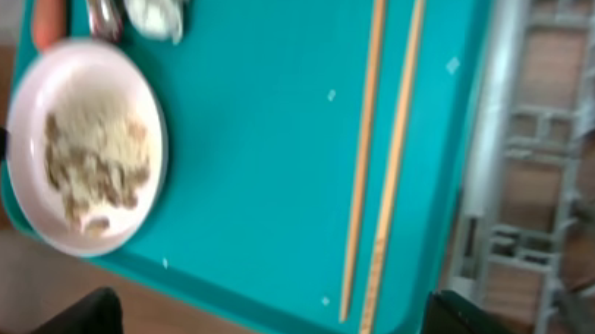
I need to move sideways to line up with the teal tray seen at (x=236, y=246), and the move is 3.0 cm to the left.
To touch the chopstick seen at (x=380, y=9), the robot must shift its gripper 7.1 cm to the right, 1.8 cm up and 26.0 cm forward.
With the gripper as reference, the white bowl seen at (x=82, y=62) sits to the left.
The axial distance from the jaws to the teal tray is 23.3 cm.
The white bowl seen at (x=82, y=62) lies at roughly 42.5 cm from the camera.
